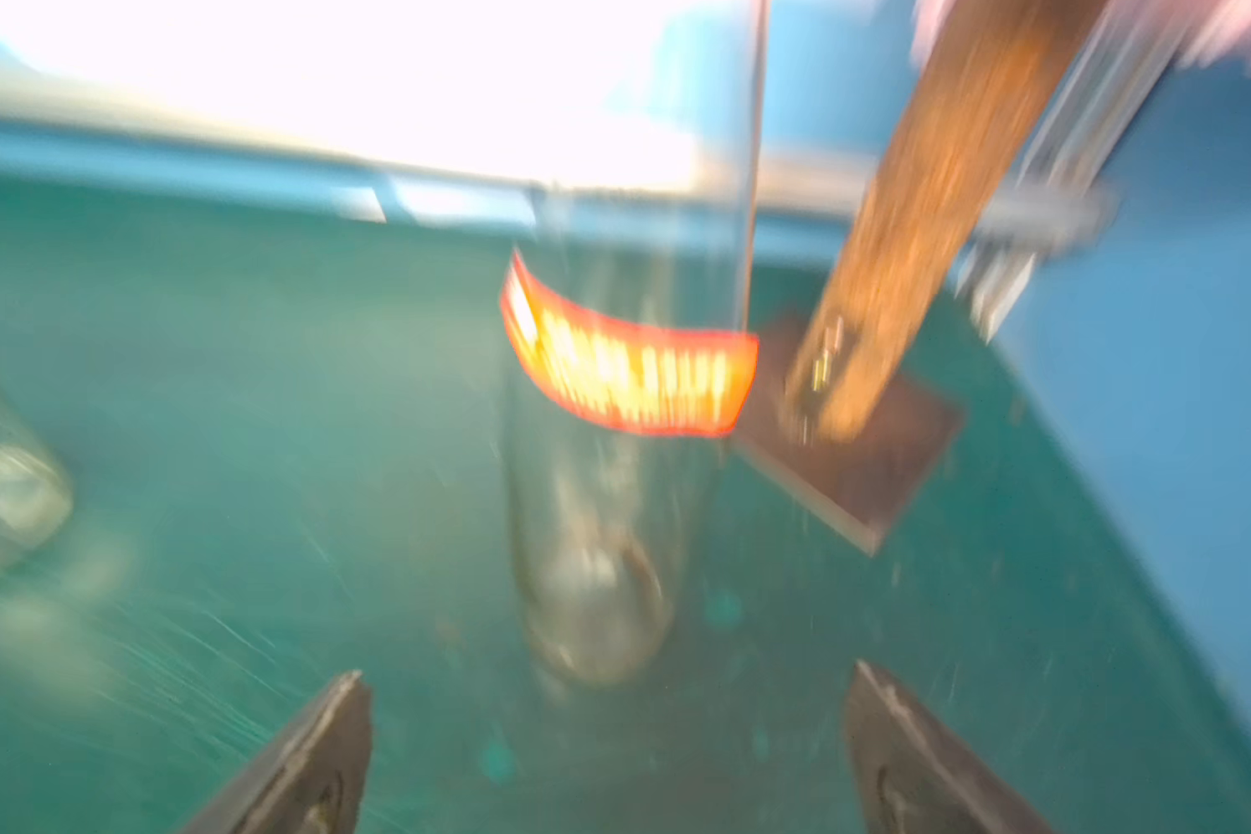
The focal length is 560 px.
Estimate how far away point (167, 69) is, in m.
0.485
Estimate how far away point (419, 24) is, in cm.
44.4
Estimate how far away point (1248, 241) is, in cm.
32.2
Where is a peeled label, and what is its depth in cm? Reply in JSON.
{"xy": [649, 381], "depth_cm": 15.7}
